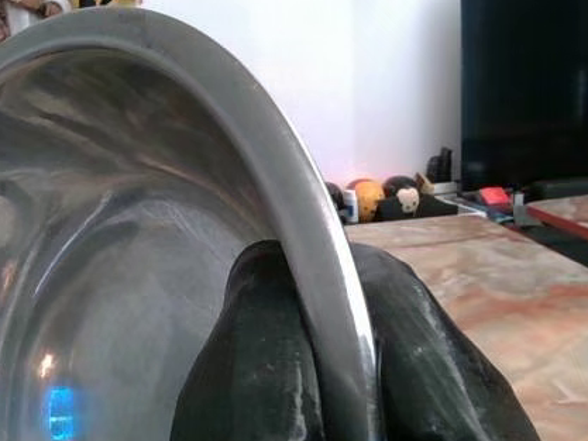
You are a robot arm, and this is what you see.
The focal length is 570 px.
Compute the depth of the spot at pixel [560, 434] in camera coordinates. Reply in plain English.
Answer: 40.1 cm.
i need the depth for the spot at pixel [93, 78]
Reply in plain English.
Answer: It's about 11.2 cm away.
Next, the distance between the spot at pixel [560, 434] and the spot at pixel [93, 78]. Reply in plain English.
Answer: Straight line: 40.6 cm.
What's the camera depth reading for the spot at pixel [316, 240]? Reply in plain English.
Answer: Estimated at 6.8 cm.
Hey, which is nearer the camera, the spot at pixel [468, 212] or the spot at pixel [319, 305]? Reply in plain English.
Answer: Should be the spot at pixel [319, 305].
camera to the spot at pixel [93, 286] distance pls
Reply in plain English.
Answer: Its depth is about 15.0 cm.
